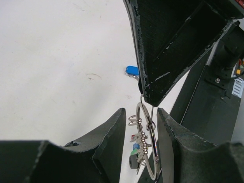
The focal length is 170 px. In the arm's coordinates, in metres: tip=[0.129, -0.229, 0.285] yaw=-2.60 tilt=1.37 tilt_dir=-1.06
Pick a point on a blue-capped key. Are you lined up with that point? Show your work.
Blue-capped key: at (132, 70)
Going straight down, the gripper lands at: (142, 112)
Error right in the image ≈ -0.005 m
Error up in the image ≈ 0.222 m
Image right, in the arm's axes = (cos(yaw), sin(yaw)) = (cos(-2.60), sin(-2.60)) = (-0.857, -0.516)
Image up, in the arm's axes = (-sin(yaw), cos(yaw)) = (0.516, -0.857)
Move = error right × image right + error up × image up = -0.005 × (-0.857, -0.516) + 0.222 × (0.516, -0.857) = (0.119, -0.188) m
Target = tip + move = (0.129, -0.229) + (0.119, -0.188) = (0.248, -0.417) m
Distance to move = √(0.119² + (-0.188)²) = 0.222 m
Lined up (within 0.02 m)? 0.222 ≥ 0.02, so no
